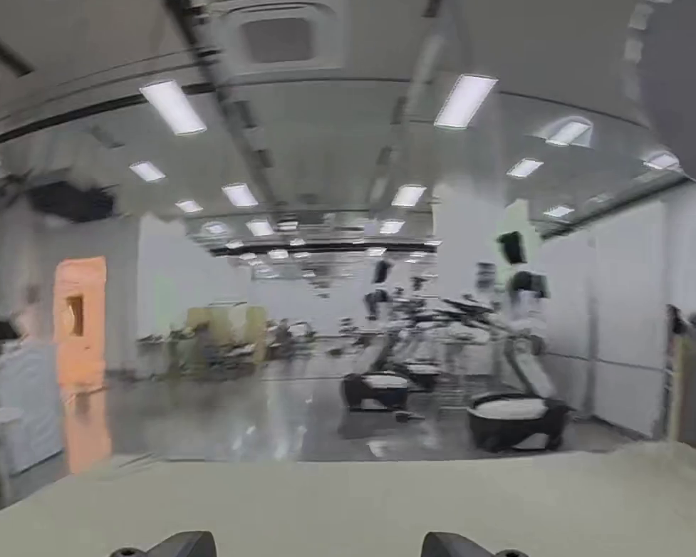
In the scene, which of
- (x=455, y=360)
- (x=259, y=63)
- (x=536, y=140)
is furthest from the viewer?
(x=536, y=140)

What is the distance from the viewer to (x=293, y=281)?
8.605 m

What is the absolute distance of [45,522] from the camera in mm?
589

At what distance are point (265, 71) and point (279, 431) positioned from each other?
341.0cm

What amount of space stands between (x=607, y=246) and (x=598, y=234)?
17.6cm

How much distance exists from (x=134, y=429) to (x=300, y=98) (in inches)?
247.28

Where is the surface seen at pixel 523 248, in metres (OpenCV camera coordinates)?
(1.294, -0.257, 2.849)

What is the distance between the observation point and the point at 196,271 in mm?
8349

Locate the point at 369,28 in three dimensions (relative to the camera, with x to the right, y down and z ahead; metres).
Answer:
(0.369, -3.784, 5.443)

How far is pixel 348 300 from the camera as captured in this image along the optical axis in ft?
28.266

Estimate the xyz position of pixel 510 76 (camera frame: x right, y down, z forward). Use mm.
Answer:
(2848, -3672, 6399)

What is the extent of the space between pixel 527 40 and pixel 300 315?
6.727 meters

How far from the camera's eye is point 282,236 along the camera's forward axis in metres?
8.901

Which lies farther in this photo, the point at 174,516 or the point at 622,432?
the point at 622,432

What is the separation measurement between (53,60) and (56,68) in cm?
18.8

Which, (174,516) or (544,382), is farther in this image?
(544,382)

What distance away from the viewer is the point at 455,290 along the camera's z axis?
638.1 cm

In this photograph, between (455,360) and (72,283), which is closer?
(455,360)

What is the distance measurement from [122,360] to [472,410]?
21.198 ft

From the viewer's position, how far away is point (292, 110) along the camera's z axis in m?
7.523

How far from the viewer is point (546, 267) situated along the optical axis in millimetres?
4289

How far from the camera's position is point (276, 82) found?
6.813 metres

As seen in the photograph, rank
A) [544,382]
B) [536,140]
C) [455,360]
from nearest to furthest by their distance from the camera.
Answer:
1. [544,382]
2. [455,360]
3. [536,140]
